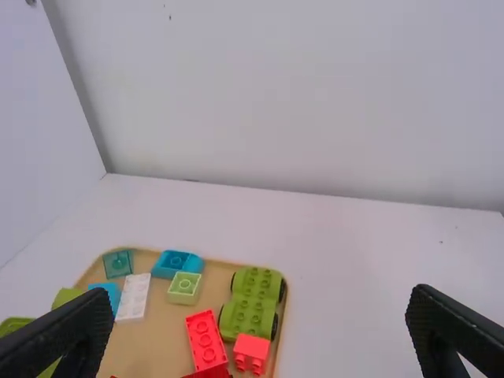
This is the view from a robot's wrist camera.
Under 70 cm from my fingertips to the white brick near (133, 298)?
[A] No
[B] Yes
B

How much left-right adjustment before the fingers are lined up with the red brick near (205, 339)?
[A] left: 6 cm
[B] right: 6 cm
A

By how much should the gripper move forward to bring its tips level with the red brick near (205, 339)?
[A] 15 cm
[B] 27 cm
A

